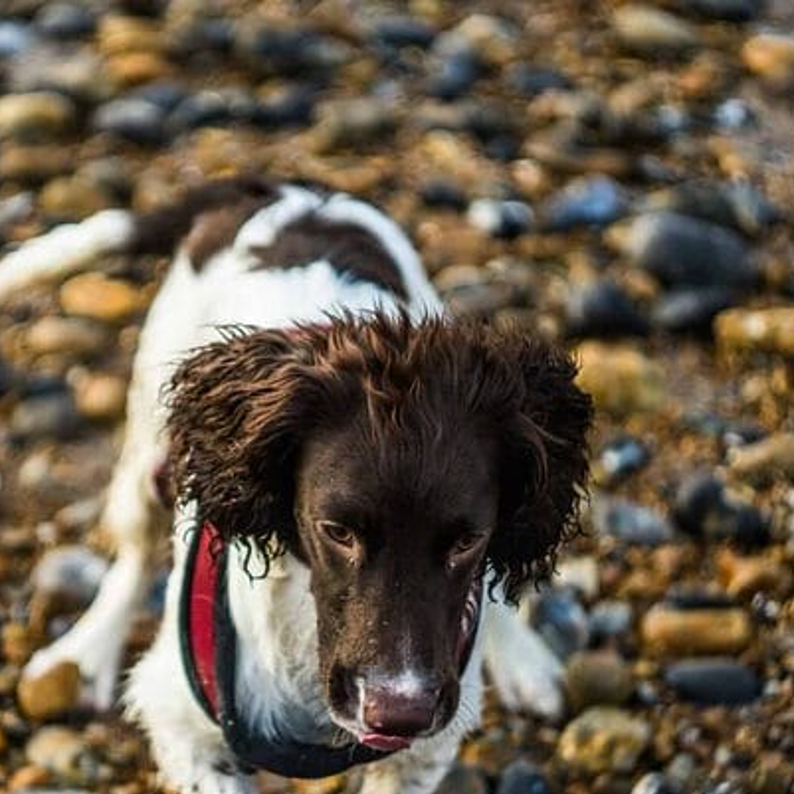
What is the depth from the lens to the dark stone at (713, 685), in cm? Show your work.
Edges: (664, 681), (762, 683)
Actual size across the line of sight ≈ 22.1 cm
Apparent size = √((762 − 664)² + (683 − 681)²) = 98 px
Focal length ≈ 1880 px
Distance = focal length × actual size ÷ apparent size = 1880 × 22.1 ÷ 98 = 424.0 cm
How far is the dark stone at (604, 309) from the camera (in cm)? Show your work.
Edges: (561, 312), (645, 312)
Actual size across the line of sight ≈ 23.2 cm
Apparent size = 645 − 561 = 84 px
Distance = focal length × actual size ÷ apparent size = 1880 × 23.2 ÷ 84 = 519.2 cm
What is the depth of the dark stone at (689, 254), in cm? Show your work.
Edges: (624, 252), (752, 253)
Actual size across the line of sight ≈ 36.6 cm
Apparent size = √((752 − 624)² + (253 − 252)²) = 128 px
Distance = focal length × actual size ÷ apparent size = 1880 × 36.6 ÷ 128 = 537.6 cm
